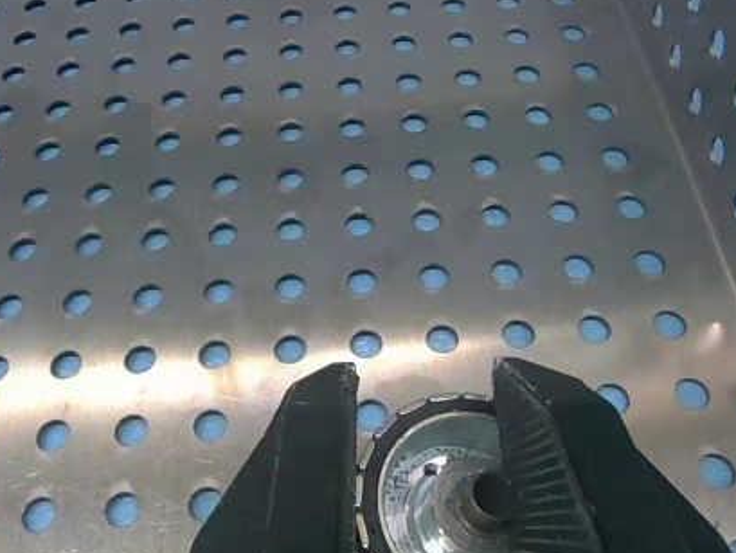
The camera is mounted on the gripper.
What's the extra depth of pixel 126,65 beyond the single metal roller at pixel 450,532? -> 11.7 cm
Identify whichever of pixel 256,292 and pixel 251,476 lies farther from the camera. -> pixel 256,292
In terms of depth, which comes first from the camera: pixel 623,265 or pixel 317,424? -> pixel 317,424
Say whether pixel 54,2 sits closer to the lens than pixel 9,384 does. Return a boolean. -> false
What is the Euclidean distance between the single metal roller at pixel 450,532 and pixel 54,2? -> 21.0 cm
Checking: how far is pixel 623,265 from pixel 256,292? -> 8.5 cm
